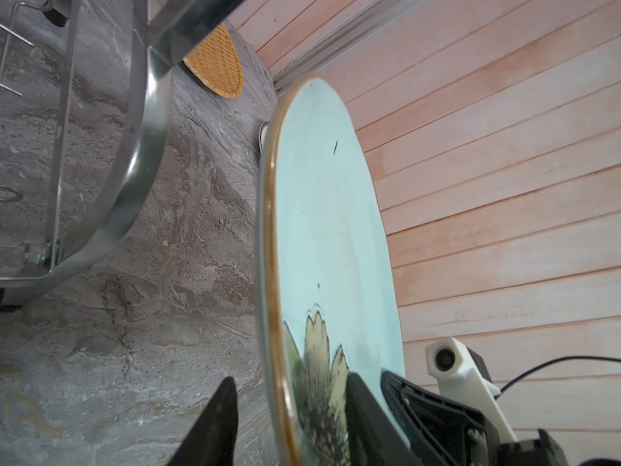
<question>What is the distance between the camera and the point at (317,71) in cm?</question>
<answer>The point at (317,71) sits about 68.6 centimeters away.</answer>
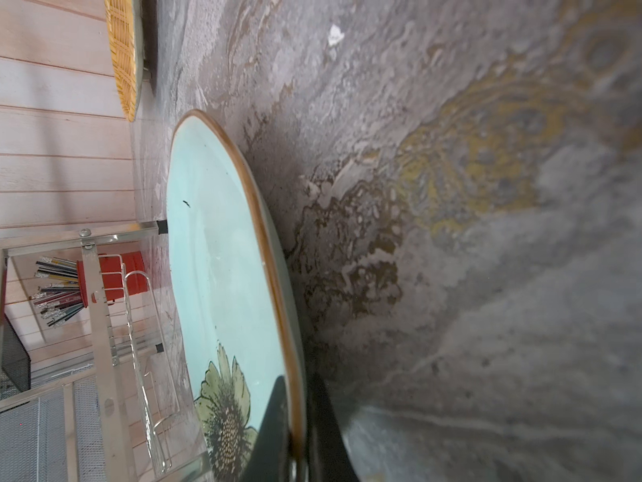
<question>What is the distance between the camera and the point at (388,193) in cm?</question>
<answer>The point at (388,193) sits about 7.8 centimeters away.</answer>
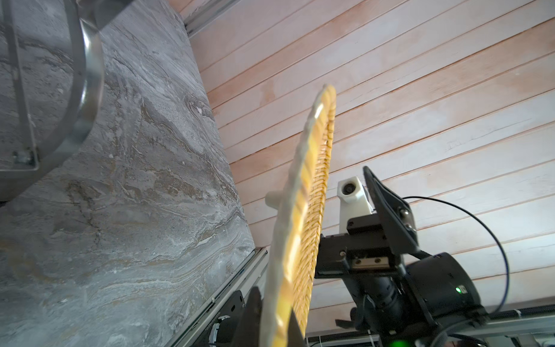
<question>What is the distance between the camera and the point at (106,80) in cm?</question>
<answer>The point at (106,80) sits about 30.5 centimeters away.</answer>
